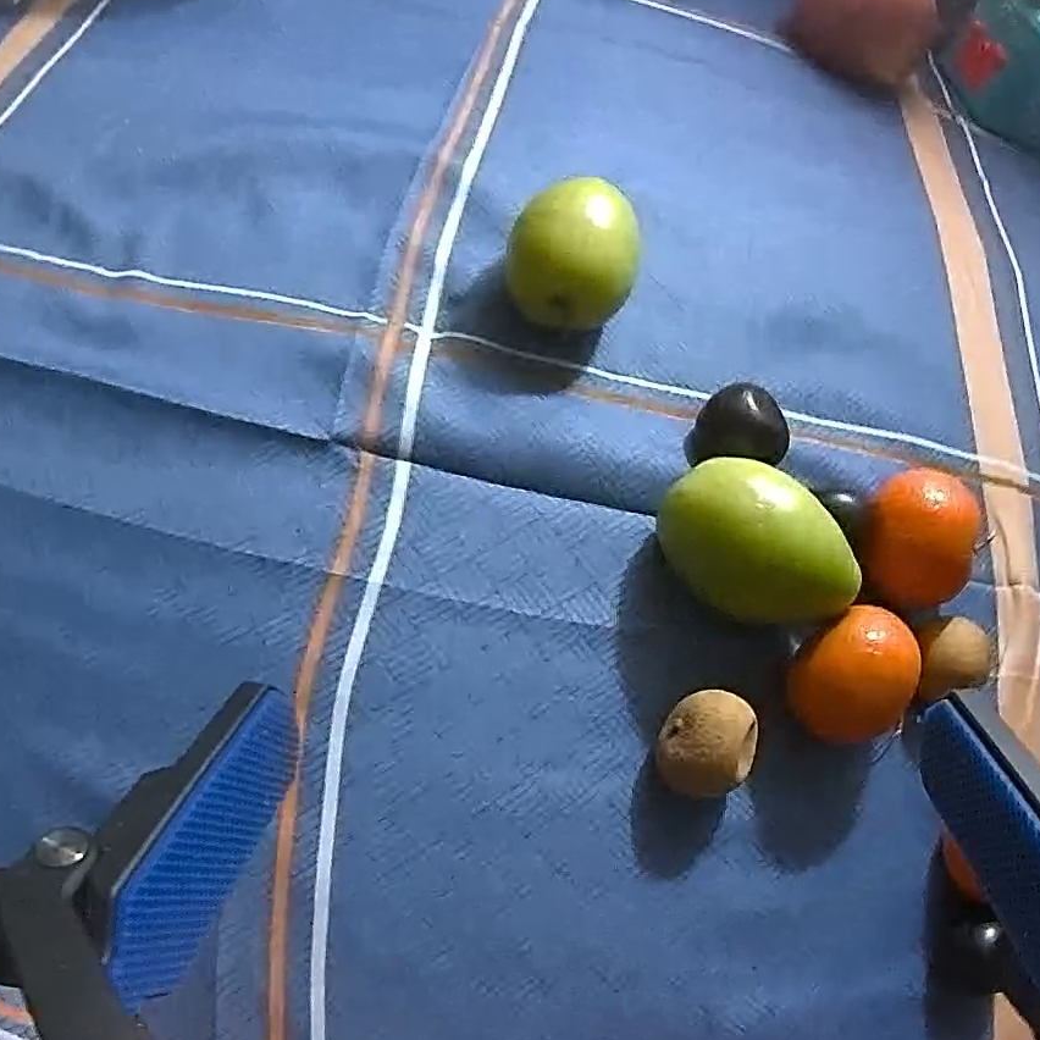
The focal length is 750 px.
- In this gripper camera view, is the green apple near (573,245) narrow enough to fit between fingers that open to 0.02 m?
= no
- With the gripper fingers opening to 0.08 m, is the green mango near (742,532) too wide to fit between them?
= no
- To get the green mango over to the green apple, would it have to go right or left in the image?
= left
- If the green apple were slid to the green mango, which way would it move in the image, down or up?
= down
